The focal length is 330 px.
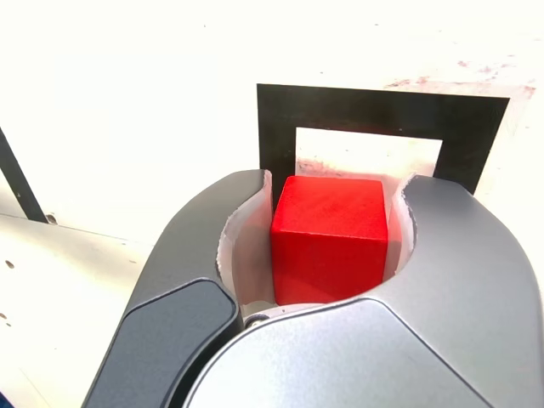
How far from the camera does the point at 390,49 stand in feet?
0.404

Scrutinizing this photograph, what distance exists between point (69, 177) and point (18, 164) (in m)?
0.041

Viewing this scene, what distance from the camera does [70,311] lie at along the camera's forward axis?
0.314 meters

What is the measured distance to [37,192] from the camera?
0.229 metres

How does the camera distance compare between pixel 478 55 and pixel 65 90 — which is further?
pixel 65 90

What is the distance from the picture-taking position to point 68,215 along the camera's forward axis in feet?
0.767

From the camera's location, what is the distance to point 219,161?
17.2cm

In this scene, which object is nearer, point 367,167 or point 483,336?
point 483,336

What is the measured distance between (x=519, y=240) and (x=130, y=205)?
0.691ft

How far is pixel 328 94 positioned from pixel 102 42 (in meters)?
0.109

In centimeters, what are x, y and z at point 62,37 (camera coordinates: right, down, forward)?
(-10.0, -8.1, 15.9)

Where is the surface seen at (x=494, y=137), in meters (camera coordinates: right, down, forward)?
(0.088, -0.026, 0.129)

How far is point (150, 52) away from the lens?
15.1 cm

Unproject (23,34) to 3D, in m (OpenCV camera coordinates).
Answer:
(-0.123, -0.085, 0.164)

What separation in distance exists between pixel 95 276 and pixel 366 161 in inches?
9.14

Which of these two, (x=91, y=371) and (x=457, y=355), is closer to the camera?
(x=457, y=355)

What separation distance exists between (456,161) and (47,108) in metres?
0.213

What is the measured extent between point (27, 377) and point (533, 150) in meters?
0.618

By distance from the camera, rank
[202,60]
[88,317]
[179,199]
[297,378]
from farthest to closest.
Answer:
[88,317] > [179,199] > [202,60] > [297,378]

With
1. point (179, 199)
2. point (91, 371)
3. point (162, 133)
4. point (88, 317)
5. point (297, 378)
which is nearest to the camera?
point (297, 378)

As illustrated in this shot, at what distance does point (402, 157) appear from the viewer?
14.4cm

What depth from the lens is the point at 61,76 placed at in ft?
0.562

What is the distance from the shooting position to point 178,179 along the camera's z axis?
18.7 centimetres
